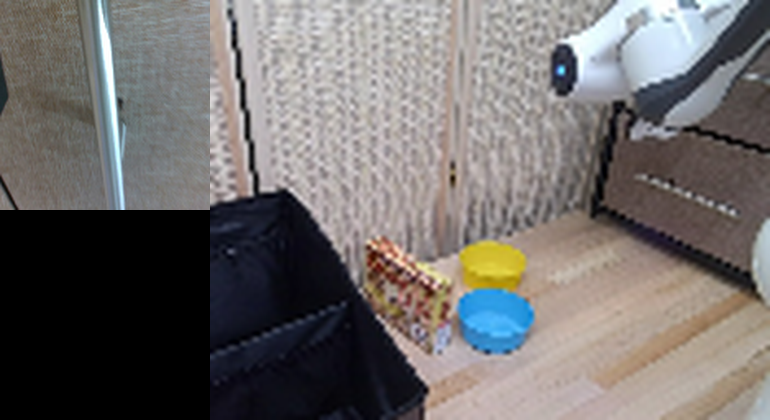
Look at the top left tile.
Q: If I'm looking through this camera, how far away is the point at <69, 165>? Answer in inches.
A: Approximately 6.2 inches.
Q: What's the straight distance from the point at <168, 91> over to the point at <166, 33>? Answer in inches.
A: Around 1.1 inches, point to point.
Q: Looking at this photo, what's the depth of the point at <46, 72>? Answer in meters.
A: Maybe 0.119 meters.
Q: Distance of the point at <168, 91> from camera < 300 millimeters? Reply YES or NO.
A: YES
